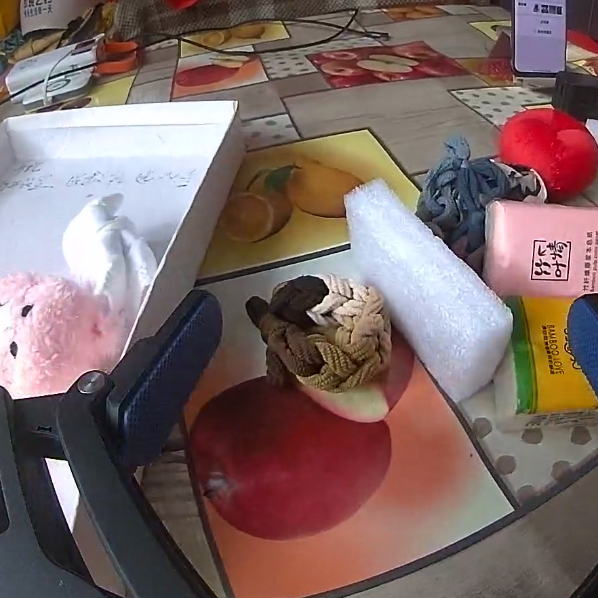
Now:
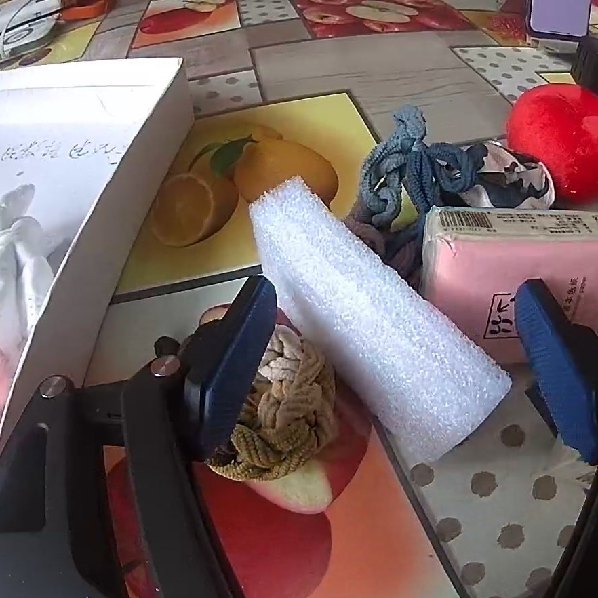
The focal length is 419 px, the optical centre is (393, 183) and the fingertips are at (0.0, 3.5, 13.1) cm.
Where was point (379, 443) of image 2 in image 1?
[422, 366]
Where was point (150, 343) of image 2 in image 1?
[240, 304]
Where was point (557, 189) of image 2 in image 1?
[547, 188]
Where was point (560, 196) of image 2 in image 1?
[550, 193]
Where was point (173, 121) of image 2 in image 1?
[235, 151]
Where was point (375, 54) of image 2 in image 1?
[387, 99]
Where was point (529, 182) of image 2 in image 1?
[525, 185]
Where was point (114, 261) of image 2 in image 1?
[198, 252]
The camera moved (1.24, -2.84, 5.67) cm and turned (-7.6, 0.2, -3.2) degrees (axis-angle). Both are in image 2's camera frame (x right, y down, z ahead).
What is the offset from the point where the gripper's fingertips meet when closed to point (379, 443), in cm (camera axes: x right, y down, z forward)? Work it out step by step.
In image 1: (422, 366)
Lens distortion: too large to triangulate
Estimated depth ≈ 11.6 cm
Right of the camera ≈ -0.5 cm
Down from the camera ≈ 8.4 cm
From the fingertips = (right, down, depth) - fingertips = (-0.5, 8.4, 11.6) - (0.0, 3.5, 13.1) = (-0.5, 4.9, -1.5) cm
Between the fingers? no
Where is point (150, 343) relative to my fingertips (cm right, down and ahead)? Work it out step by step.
In image 1: (240, 304)
Lens distortion: too large to triangulate
Estimated depth ≈ 12.9 cm
Right of the camera ≈ -9.1 cm
Down from the camera ≈ 6.0 cm
From the fingertips = (right, down, depth) - fingertips = (-9.1, 6.0, 12.9) - (0.0, 3.5, 13.1) = (-9.1, 2.5, -0.2) cm
Between the fingers? no
